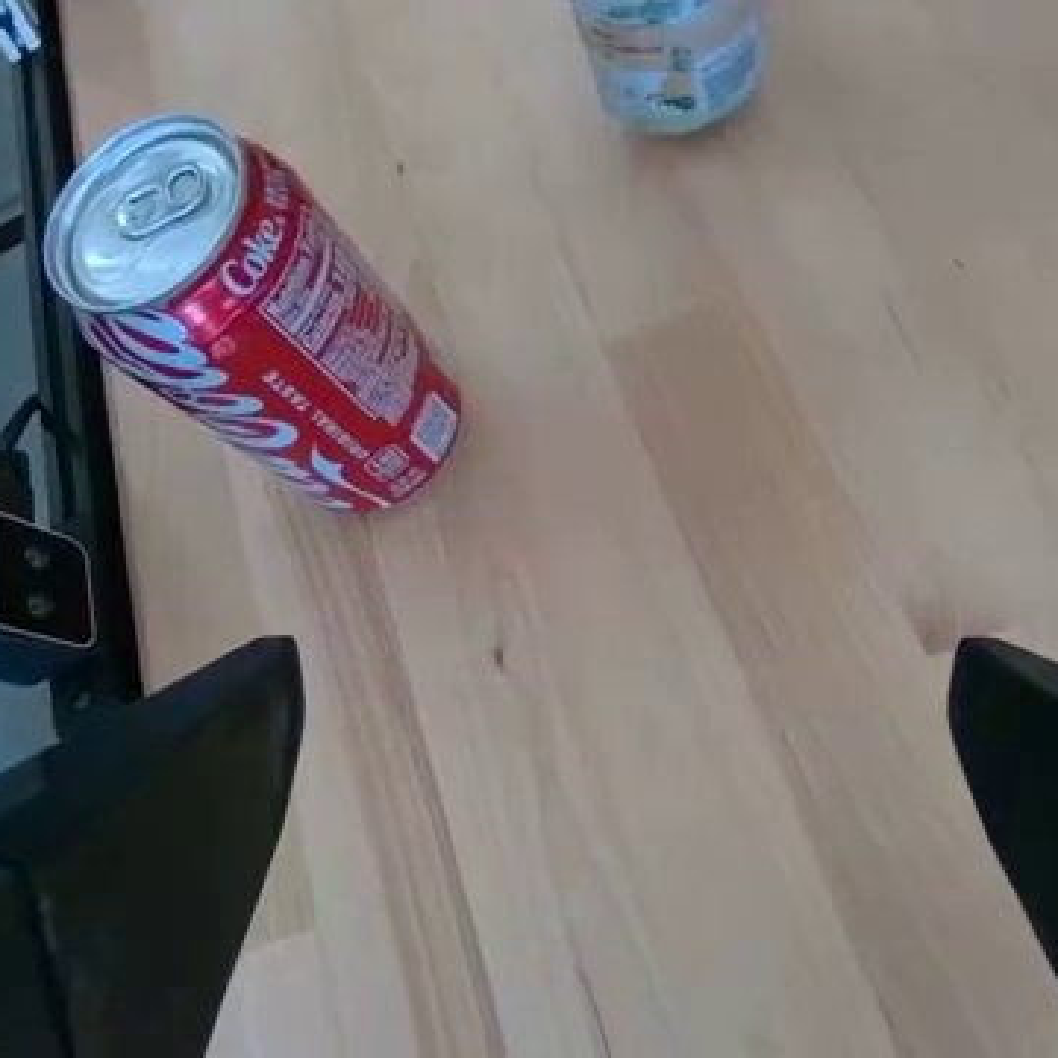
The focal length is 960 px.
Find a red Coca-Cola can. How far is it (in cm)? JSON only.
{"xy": [233, 304], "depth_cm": 21.9}
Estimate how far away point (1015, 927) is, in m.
0.225
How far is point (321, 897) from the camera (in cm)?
28.2
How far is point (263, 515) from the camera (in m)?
0.335
